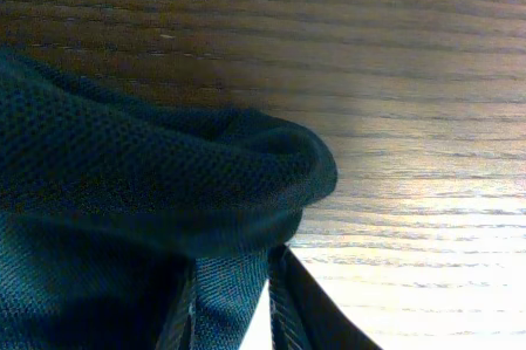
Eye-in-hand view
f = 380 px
Let me know the depth of the garment near (79, 213). [cm] Roughly is fine.
Answer: 7
Left or right of the gripper: the garment near (79, 213)?
Answer: left
